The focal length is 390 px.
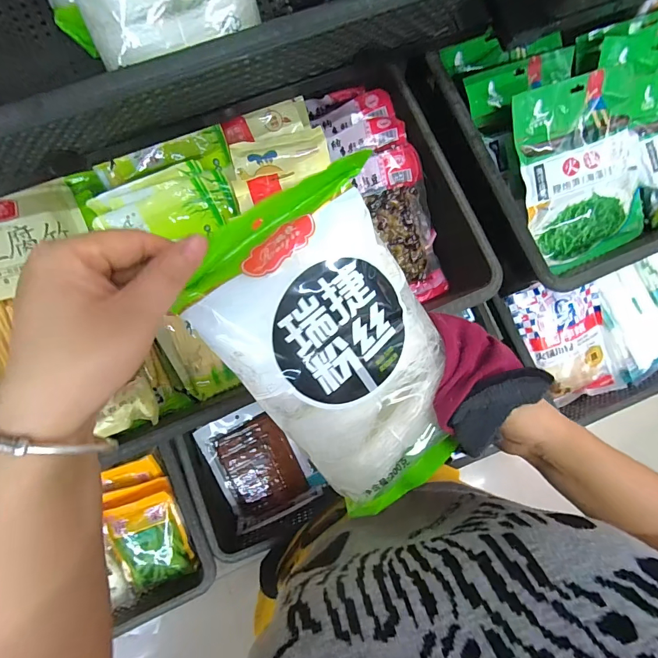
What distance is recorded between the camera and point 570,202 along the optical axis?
1.657 feet

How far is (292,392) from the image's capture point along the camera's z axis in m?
0.240

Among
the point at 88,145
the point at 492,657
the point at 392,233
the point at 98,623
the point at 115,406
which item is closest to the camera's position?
the point at 492,657

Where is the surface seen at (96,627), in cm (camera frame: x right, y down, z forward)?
(-13.7, 17.6, 22.8)

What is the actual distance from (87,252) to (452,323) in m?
0.249

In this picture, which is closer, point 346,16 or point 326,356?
point 326,356

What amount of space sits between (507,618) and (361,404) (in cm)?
13.2

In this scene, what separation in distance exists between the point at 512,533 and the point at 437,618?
0.072m

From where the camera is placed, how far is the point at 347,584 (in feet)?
0.758

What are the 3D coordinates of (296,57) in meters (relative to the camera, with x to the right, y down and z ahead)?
(-0.029, -0.243, 0.346)

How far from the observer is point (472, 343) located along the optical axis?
11.91 inches

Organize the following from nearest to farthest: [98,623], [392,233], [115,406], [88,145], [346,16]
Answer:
[98,623], [346,16], [88,145], [115,406], [392,233]

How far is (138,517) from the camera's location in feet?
2.098

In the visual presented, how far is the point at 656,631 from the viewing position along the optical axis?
0.174m

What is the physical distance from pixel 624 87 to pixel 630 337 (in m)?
0.455

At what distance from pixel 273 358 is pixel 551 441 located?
234mm

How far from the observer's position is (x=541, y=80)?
1.796ft

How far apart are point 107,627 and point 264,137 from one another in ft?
1.641

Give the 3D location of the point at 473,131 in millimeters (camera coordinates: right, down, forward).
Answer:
(191, -262, 511)

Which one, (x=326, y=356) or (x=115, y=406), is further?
(x=115, y=406)

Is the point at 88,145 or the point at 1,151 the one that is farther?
the point at 88,145

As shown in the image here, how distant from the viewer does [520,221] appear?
498 millimetres

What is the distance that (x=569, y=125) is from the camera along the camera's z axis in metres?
0.494
